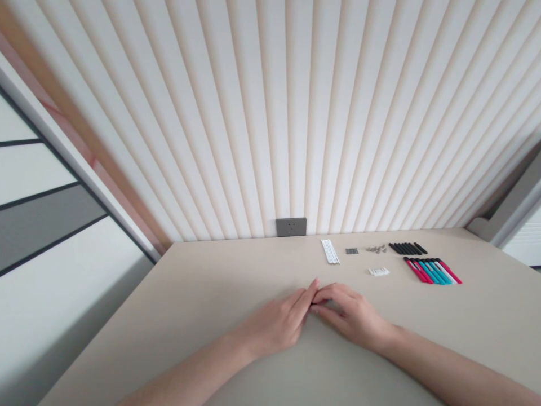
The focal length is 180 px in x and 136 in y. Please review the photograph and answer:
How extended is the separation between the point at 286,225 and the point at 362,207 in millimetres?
889

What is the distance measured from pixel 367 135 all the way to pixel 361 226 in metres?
0.877

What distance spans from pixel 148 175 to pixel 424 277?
684mm

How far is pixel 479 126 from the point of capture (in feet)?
0.994

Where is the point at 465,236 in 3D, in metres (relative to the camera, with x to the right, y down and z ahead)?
(0.623, 0.145, 0.471)

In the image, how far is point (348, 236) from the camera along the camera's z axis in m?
0.521

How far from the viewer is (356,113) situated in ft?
2.566

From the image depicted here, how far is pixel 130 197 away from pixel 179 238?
0.646 feet

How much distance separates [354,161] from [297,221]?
2.326 ft

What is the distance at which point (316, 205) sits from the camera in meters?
1.195

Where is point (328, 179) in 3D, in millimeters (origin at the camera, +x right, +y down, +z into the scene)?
(364, -198, 1063)

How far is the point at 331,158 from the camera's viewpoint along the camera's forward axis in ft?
3.157

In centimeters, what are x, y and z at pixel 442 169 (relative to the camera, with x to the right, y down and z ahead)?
(43.2, -11.2, 37.7)

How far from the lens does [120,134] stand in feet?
1.257

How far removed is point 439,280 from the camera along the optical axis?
34.4 centimetres

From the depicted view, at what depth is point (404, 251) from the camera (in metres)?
0.435

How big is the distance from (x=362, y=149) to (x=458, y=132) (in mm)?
617

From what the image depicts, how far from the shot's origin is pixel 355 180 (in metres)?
1.041
